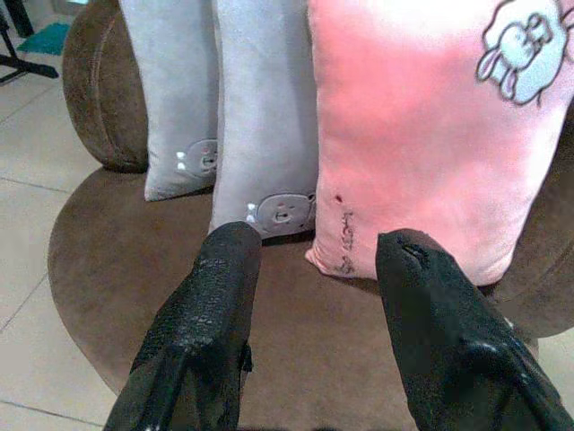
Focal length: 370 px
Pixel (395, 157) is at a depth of 36.3 cm.
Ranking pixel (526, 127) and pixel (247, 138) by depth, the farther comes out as pixel (247, 138).
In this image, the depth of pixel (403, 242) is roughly 9.0 cm.
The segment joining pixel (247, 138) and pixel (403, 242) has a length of 38.0 cm.
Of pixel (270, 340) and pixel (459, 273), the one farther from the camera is pixel (270, 340).
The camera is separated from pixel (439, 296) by 6.9 cm.
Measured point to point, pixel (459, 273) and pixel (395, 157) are 30.4 cm apart.
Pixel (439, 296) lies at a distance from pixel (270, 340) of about 41.7 cm.
